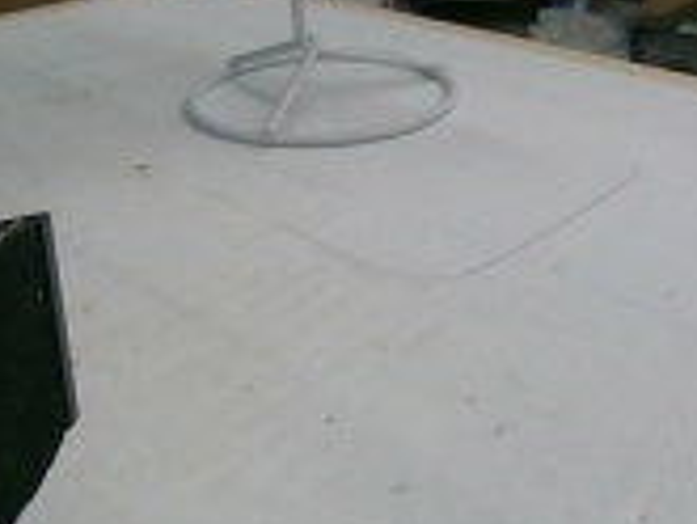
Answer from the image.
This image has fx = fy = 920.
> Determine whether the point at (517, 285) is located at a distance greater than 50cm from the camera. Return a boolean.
False
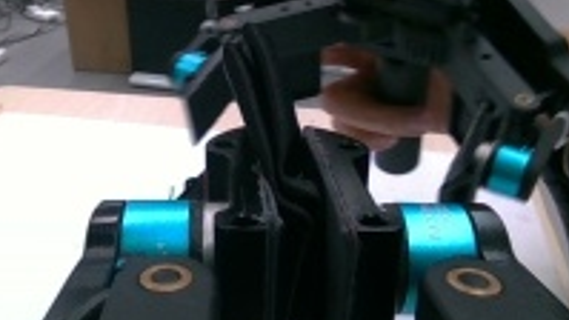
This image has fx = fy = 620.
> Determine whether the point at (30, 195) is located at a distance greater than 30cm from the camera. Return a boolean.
True
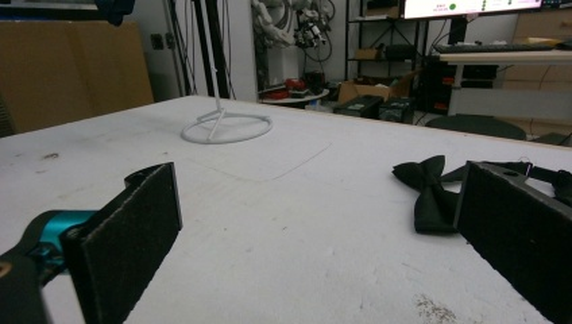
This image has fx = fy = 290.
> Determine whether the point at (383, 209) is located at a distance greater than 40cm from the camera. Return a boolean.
False
